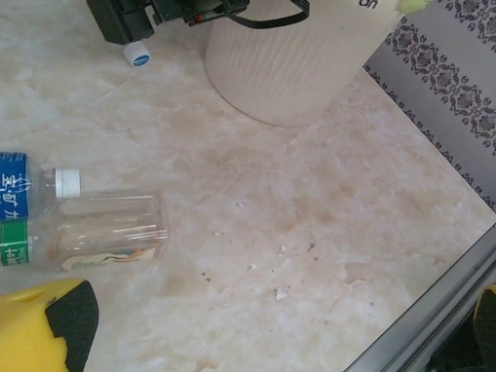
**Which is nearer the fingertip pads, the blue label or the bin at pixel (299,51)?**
The blue label.

